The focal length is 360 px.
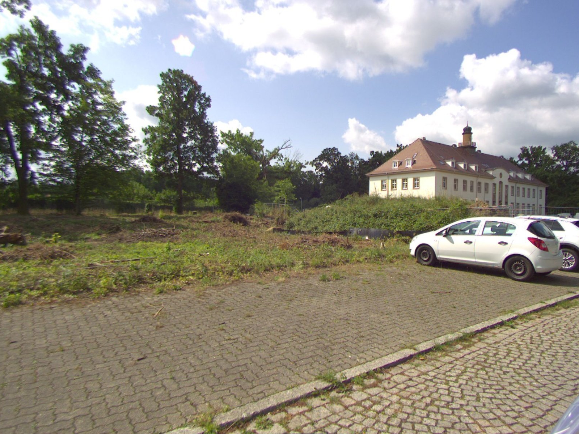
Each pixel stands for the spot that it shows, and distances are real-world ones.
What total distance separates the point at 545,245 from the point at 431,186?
59.5 metres

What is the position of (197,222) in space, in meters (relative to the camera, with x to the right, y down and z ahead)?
(-7.95, 0.43, 31.60)

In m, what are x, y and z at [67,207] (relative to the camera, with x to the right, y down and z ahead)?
(-27.88, -1.20, 46.60)

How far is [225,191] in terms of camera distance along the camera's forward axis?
187 feet

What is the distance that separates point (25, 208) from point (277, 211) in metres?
25.3

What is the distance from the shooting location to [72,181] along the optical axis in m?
39.1

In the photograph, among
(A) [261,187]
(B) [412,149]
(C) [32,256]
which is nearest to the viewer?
(C) [32,256]

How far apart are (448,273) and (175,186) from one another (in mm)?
52328

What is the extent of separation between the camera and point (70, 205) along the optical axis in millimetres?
46881

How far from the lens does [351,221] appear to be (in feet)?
80.8

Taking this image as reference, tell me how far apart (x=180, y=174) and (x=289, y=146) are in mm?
28404

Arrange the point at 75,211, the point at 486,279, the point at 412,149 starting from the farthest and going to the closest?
the point at 412,149
the point at 75,211
the point at 486,279

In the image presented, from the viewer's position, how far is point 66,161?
41.3 meters

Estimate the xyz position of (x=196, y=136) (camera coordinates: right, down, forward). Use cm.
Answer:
(-1359, -1129, 5314)

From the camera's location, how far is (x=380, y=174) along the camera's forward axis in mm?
73745

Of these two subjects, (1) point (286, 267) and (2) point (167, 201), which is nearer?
(1) point (286, 267)

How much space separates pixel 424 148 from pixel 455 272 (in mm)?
65251

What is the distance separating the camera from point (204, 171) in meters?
59.9

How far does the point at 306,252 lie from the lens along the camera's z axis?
11.7 meters

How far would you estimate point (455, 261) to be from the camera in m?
9.91

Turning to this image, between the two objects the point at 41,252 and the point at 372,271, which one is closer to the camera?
the point at 372,271

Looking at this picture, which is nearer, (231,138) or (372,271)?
(372,271)

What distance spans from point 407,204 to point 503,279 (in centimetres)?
1541
